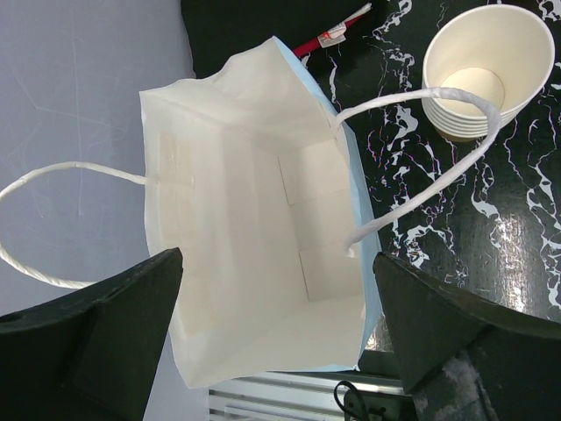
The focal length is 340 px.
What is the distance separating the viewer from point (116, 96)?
0.388 metres

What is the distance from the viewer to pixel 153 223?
0.802ft

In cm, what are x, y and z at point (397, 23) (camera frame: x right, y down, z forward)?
(14.8, -24.4, 43.3)

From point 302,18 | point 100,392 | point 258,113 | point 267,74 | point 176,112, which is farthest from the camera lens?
point 302,18

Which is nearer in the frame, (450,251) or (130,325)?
(130,325)

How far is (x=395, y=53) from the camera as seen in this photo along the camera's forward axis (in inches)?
17.08

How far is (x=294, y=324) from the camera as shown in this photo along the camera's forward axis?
34.9cm

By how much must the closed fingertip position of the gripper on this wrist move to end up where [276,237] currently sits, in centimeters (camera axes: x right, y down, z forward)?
(-0.4, 1.0, 27.1)

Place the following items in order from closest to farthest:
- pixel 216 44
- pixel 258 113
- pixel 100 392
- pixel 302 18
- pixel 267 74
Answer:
pixel 100 392
pixel 267 74
pixel 258 113
pixel 302 18
pixel 216 44

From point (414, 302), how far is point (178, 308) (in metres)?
0.181

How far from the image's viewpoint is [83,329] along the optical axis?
0.249 feet

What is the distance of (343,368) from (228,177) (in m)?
0.216

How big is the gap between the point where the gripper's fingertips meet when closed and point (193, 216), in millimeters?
152

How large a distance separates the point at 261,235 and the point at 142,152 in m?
0.184

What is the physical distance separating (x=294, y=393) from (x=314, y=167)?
0.317 metres

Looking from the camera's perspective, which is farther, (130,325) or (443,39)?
(443,39)

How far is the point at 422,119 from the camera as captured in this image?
1.379 ft

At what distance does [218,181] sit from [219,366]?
0.532ft

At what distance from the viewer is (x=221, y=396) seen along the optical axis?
0.522 metres

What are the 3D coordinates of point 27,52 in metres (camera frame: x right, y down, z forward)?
(-0.227, -0.144, 0.302)

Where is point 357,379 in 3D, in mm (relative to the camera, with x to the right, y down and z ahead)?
(98, 216, 443)

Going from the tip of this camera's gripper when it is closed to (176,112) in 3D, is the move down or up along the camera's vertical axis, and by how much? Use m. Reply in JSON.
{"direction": "up", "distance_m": 0.100}

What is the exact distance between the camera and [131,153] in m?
0.406

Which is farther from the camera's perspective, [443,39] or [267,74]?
[443,39]

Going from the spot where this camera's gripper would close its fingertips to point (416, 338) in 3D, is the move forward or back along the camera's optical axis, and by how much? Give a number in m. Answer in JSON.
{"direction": "back", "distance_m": 0.045}

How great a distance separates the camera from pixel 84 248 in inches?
13.57

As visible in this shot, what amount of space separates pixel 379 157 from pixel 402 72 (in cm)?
11.0
